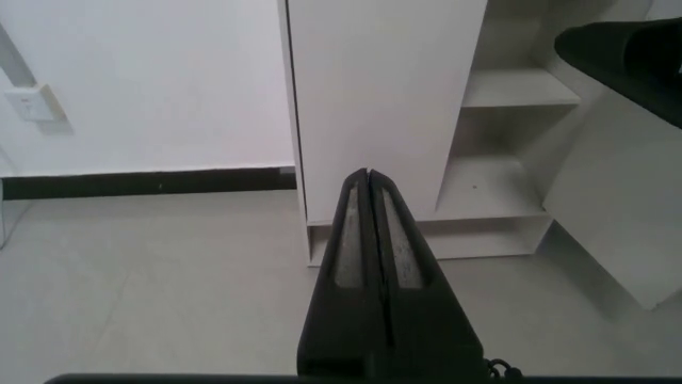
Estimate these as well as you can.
The range from the camera to the point at 146,336 is 53.8 cm.
Looking through the camera, the point at 144,184 is about 72.8 cm away.
The real-world distance between the point at 144,184 and the point at 473,211 is approximately 65.3 cm.
In camera coordinates, the point at 223,242 has a depth of 66.9 cm.
